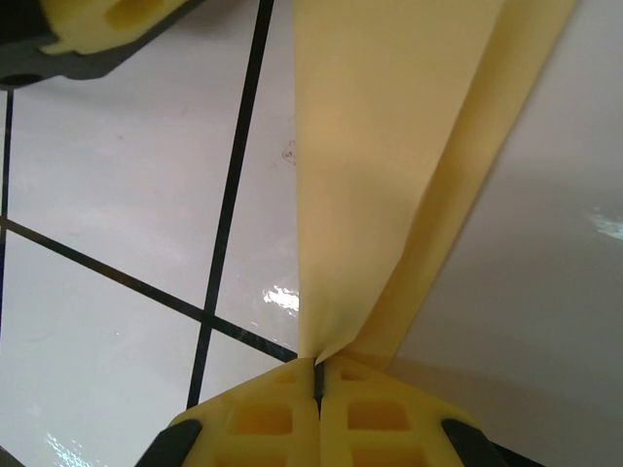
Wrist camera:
How far is pixel 178,421 from me, looking through this camera?
(A) 12 centimetres
(B) 6 centimetres
(C) 21 centimetres
(B)
I'd like to know which is nearer the camera: pixel 104,147 or the folded paper at 390,145.
(A) the folded paper at 390,145
(B) pixel 104,147
(A)
Under 8 centimetres from the camera, pixel 207,431?
(A) Yes
(B) No
(A)
Can you tell how far pixel 435,155 is from the camera?
(A) 8 centimetres
(B) 5 centimetres
(C) 2 centimetres
(D) 3 centimetres
(A)
